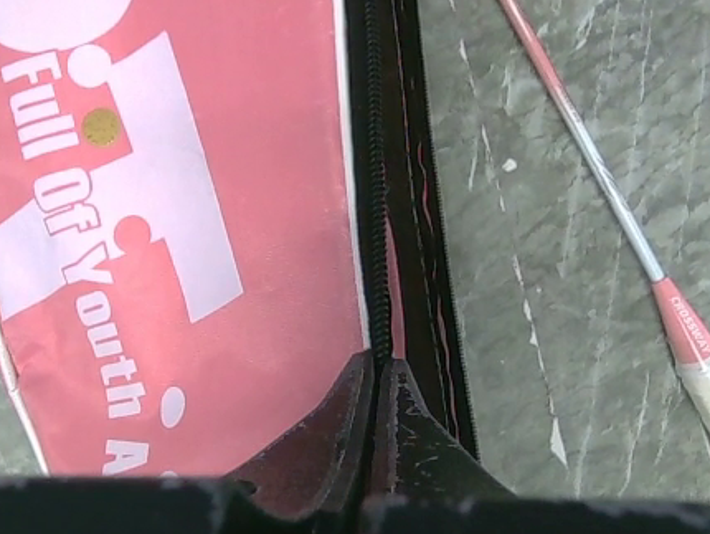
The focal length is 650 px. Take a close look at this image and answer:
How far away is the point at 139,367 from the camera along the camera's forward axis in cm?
22.5

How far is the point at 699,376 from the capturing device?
302mm

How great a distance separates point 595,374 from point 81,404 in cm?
23.2

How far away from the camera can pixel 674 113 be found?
31.7 centimetres

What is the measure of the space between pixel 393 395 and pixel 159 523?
0.083m

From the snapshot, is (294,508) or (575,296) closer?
(294,508)

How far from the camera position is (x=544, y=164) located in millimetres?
307

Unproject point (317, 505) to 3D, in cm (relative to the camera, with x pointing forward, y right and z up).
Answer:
(6.9, -0.4, -2.5)

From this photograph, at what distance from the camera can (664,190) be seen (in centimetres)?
31.8

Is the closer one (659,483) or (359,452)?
(359,452)

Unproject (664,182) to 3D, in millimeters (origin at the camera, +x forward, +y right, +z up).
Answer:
(318, 157, 43)

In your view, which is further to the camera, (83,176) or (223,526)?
(83,176)

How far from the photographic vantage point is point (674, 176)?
1.045 feet

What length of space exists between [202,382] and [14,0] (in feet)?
0.479

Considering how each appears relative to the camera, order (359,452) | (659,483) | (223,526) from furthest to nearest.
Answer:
(659,483) > (359,452) > (223,526)

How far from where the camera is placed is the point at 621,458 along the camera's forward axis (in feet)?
1.049

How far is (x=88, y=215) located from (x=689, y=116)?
0.926 ft

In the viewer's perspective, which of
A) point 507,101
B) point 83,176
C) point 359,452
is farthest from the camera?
point 507,101

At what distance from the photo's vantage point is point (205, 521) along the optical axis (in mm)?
34

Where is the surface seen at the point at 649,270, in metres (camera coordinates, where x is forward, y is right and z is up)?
(0.312, 0.147, -0.002)

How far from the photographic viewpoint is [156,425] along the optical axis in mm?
225

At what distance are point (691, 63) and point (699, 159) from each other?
4.8cm

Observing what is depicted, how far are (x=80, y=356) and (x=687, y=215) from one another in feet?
0.942
